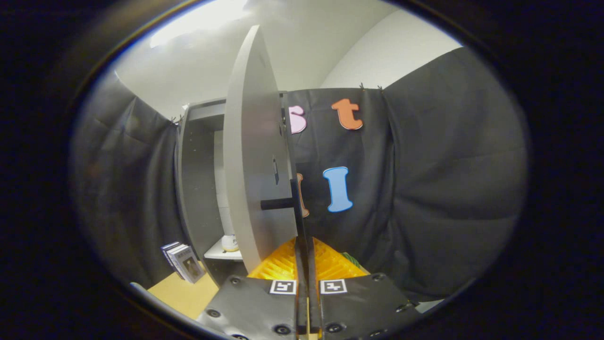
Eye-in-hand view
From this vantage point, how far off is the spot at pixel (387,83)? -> 84.1 centimeters.
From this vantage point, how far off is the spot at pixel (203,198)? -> 51.9 centimeters.
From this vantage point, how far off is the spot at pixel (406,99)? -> 70.7 centimeters.
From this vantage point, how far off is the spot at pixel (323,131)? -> 89.8 centimeters.
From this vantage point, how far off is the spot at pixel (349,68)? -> 124.7 centimeters.
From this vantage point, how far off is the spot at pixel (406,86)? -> 66.3 centimeters.
